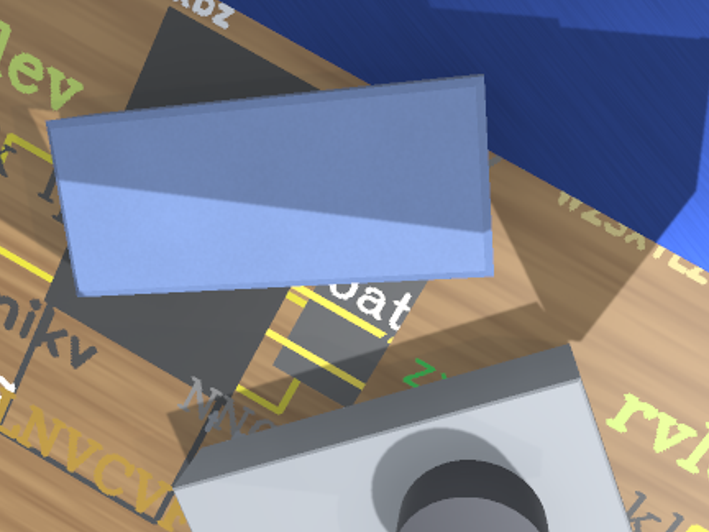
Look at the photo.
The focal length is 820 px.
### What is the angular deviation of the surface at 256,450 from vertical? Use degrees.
about 0 deg

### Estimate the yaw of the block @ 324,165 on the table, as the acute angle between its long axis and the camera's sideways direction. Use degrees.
about 5 deg

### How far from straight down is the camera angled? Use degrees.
about 16 deg

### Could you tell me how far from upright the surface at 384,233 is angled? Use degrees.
about 90 deg

